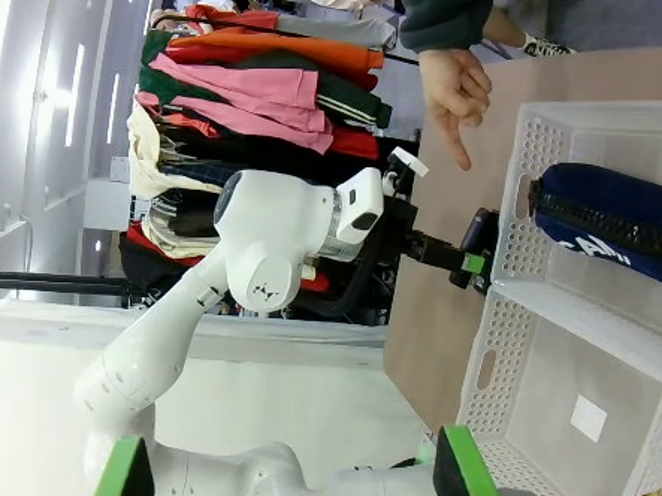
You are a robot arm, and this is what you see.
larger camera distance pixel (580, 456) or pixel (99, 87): Pixel (99, 87).
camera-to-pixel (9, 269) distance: 11 ft.
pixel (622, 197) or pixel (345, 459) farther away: Pixel (345, 459).
